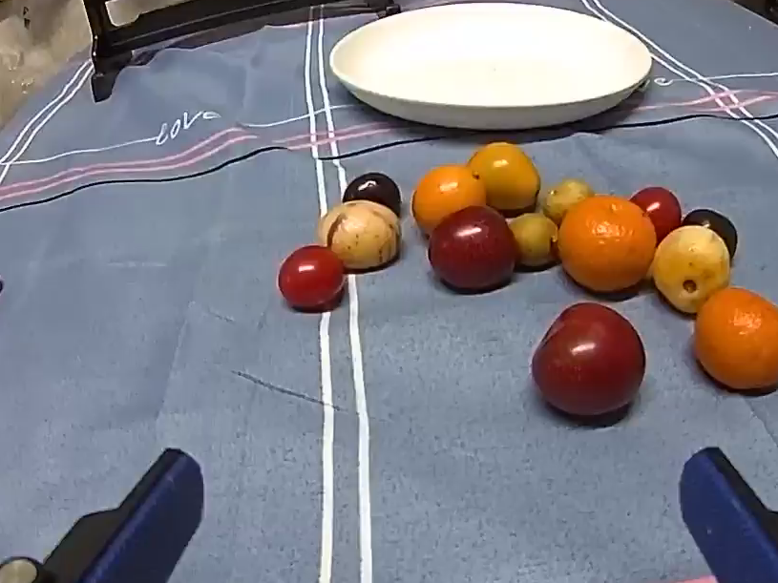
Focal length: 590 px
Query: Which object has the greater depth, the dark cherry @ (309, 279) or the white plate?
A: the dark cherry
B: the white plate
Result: B
